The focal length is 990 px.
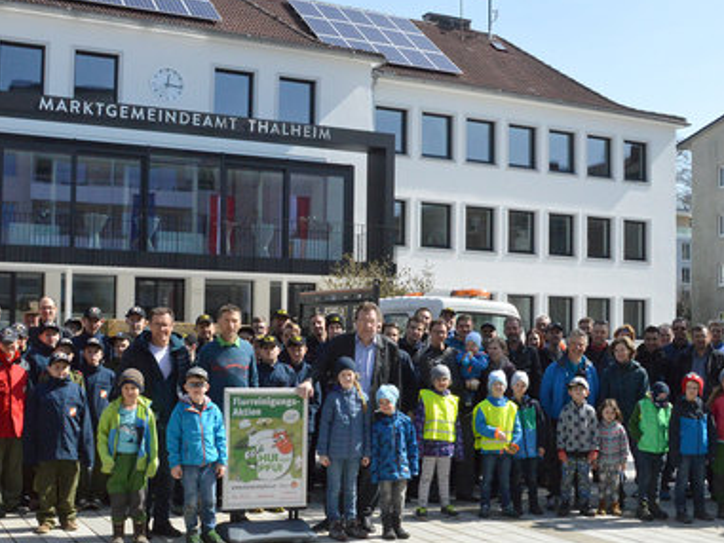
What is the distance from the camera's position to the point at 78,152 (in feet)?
87.1

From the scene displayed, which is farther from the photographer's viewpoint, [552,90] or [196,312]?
[552,90]

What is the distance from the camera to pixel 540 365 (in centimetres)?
1224

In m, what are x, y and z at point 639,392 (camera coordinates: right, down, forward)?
(3.10, 1.35, 11.10)

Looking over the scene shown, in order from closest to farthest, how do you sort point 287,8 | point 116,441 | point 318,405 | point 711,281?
point 116,441 < point 318,405 < point 287,8 < point 711,281

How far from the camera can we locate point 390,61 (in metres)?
33.3

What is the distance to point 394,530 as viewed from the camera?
8.93m

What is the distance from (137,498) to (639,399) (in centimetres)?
571

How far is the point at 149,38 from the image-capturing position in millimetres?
28772

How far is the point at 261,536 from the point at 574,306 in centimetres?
2941

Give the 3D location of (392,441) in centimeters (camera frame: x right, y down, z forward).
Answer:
(28, 155, 897)

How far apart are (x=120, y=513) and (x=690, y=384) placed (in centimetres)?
596

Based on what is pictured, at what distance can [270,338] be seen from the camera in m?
10.4

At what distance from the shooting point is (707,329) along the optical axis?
39.6 ft

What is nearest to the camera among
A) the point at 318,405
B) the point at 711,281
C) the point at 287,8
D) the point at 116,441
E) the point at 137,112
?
the point at 116,441

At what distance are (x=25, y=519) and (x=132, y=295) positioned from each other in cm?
1969

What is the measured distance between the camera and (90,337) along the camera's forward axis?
1038 centimetres

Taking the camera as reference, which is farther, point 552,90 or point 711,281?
point 711,281

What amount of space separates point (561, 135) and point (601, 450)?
27.9m

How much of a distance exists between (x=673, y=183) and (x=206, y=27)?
64.2 feet

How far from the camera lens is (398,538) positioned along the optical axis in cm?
888

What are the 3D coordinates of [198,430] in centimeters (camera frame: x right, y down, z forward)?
(-139, 135, 838)

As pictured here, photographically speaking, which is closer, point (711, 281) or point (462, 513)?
point (462, 513)
